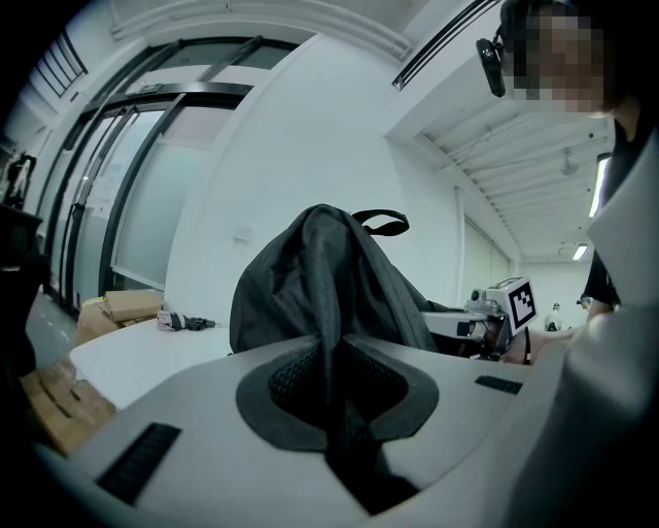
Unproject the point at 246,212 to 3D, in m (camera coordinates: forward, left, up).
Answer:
(0.796, 0.476, 0.285)

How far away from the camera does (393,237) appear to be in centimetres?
113.8

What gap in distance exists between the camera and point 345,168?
1.013 m

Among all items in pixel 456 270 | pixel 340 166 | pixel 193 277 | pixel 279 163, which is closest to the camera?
pixel 193 277

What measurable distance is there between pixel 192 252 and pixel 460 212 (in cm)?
253.8

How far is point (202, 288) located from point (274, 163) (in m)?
0.848

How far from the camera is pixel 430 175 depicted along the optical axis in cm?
137.2

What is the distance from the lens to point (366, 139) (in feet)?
3.568

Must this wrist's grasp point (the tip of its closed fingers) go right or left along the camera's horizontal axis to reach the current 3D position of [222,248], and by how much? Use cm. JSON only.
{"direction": "left", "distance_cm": 59.3}

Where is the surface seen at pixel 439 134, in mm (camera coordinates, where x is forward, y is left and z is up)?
(1143, -1131, 1343)

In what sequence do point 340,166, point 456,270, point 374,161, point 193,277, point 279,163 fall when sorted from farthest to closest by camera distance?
point 456,270 → point 374,161 → point 340,166 → point 279,163 → point 193,277

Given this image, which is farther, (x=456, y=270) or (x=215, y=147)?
(x=456, y=270)

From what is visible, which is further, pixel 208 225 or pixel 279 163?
pixel 279 163

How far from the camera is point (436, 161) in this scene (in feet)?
4.239

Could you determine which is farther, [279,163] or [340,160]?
[340,160]

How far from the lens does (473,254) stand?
1.908m

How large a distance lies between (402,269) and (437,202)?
35.58 inches

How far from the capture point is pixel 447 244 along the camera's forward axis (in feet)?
4.649

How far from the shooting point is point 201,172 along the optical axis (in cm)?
68.0

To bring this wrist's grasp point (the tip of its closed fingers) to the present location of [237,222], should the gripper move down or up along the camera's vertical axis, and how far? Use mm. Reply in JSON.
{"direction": "up", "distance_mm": 282}

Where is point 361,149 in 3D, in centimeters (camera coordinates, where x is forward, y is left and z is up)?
(106.9, -25.0, 91.5)

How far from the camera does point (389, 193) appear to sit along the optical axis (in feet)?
3.741

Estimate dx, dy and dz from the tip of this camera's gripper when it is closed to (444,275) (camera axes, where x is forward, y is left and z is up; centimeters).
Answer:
(126.6, -114.9, -7.6)

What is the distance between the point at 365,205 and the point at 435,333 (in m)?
1.011

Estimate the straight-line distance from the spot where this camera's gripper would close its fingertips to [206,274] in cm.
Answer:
89.6

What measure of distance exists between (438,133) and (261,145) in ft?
5.595

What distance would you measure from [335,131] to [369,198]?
0.608m
